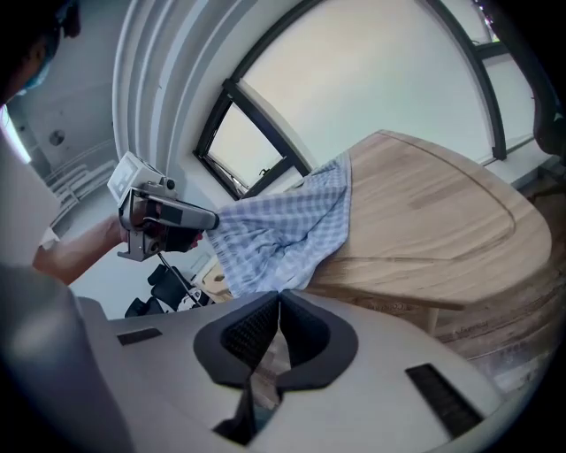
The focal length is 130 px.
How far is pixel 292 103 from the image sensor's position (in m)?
0.829

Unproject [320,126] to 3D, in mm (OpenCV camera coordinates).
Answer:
(314, -750, 872)

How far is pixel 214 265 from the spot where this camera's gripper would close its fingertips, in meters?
0.705

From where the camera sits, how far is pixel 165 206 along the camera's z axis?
14.2 cm

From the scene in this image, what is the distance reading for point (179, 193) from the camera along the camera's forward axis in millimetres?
1641

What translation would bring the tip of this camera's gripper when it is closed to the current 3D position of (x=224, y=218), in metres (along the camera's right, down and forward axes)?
(-0.067, -0.062, 0.066)

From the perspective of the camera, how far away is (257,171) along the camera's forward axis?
57.50 inches

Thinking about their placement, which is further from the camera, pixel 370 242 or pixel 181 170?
pixel 181 170

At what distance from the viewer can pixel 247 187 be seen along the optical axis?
169.0cm

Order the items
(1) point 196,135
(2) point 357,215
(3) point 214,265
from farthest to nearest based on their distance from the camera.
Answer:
1. (1) point 196,135
2. (3) point 214,265
3. (2) point 357,215

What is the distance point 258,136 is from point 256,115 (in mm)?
265

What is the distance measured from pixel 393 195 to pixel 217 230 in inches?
10.42

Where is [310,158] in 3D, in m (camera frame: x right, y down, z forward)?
(0.268, -0.565, 1.068)

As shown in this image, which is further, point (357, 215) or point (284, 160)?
point (284, 160)

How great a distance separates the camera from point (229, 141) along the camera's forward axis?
4.184ft

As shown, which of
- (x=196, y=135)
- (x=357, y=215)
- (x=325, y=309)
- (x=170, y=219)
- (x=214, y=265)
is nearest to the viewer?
(x=325, y=309)

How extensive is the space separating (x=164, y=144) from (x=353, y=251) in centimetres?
190.9

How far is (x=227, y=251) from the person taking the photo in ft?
0.512

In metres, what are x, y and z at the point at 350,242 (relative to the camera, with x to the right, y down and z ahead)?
(0.099, 0.025, 0.172)

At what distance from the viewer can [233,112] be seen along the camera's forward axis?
102.7 cm

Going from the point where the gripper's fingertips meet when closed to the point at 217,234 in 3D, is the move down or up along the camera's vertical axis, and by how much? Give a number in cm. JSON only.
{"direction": "up", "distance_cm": 4.1}

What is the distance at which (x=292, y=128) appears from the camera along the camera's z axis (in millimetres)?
960

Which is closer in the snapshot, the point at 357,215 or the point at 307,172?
the point at 357,215

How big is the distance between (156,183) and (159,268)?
213.8 centimetres

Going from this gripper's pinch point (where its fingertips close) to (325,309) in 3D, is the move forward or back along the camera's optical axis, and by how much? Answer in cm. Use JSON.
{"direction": "back", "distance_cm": 3.1}

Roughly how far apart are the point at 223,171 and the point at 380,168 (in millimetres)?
1699

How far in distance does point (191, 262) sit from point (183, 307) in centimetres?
79.3
